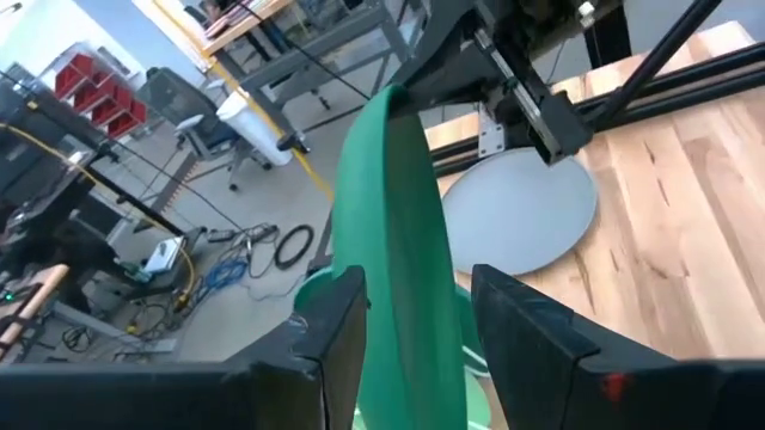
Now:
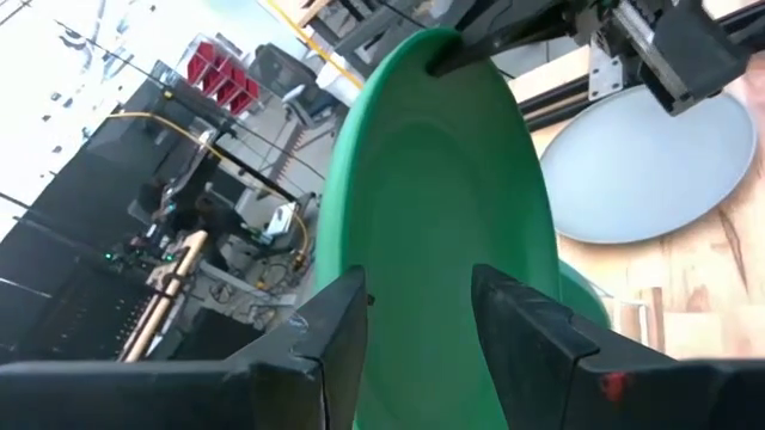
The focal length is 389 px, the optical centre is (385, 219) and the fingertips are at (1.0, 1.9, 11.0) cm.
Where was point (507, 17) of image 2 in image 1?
[442, 83]
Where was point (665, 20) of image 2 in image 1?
[545, 102]
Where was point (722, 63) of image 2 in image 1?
[580, 134]
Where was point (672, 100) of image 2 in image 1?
[549, 155]
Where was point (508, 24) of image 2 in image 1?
[443, 88]
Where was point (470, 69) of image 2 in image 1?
[402, 122]
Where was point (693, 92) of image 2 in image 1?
[564, 150]
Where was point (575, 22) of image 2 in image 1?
[488, 94]
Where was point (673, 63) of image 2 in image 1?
[552, 130]
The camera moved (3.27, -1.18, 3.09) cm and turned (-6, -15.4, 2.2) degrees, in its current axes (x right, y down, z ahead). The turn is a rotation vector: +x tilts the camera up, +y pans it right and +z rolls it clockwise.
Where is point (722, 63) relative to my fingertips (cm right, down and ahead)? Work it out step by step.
In image 1: (580, 134)
Lens distortion: small, but the parallax is too slight for a reliable depth
Depth by eye ≈ 13.7 cm
Right of the camera ≈ 12.0 cm
Down from the camera ≈ -5.6 cm
From the fingertips = (right, down, depth) - fingertips = (12.0, -5.6, 13.7) - (1.0, 1.9, 11.0) = (11.0, -7.5, 2.7) cm
Between the fingers? no
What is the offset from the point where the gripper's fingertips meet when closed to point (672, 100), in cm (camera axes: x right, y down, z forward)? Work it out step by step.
In image 1: (549, 155)
Lens distortion: small, but the parallax is too slight for a reliable depth
Depth by eye ≈ 17.8 cm
Right of the camera ≈ 13.3 cm
Down from the camera ≈ -5.5 cm
From the fingertips = (right, down, depth) - fingertips = (13.3, -5.5, 17.8) - (1.0, 1.9, 11.0) = (12.3, -7.4, 6.8) cm
Between the fingers? no
